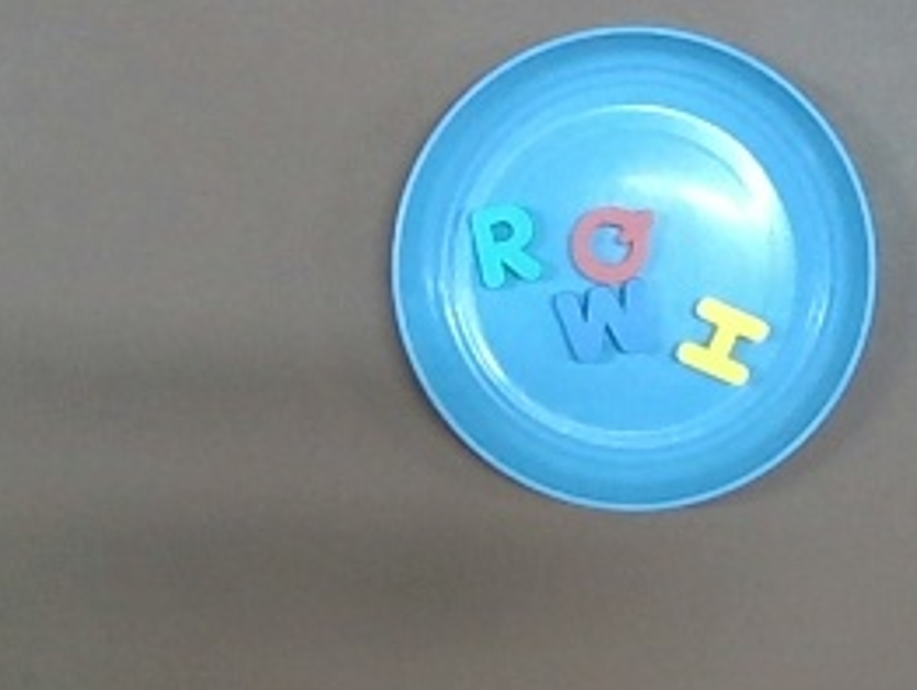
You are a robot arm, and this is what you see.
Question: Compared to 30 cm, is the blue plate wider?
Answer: no

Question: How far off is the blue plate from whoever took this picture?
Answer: Its depth is about 56.8 cm.

